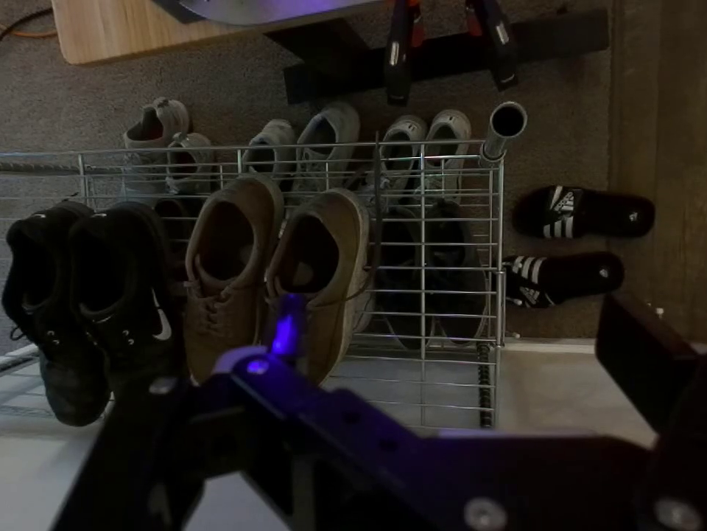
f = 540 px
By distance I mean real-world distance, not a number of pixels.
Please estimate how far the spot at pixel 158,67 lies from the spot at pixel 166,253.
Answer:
Roughly 90.4 centimetres.
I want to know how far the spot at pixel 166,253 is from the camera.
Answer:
Around 74.3 centimetres.
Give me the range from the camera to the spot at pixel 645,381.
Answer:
Its depth is about 13.4 centimetres.
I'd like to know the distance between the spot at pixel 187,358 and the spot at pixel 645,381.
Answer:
Straight line: 69.2 centimetres.
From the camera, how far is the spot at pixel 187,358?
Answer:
That's 74.9 centimetres.
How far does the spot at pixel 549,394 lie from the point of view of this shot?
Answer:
Roughly 97.6 centimetres.
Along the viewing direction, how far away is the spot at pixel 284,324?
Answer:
About 13.7 centimetres from the camera.
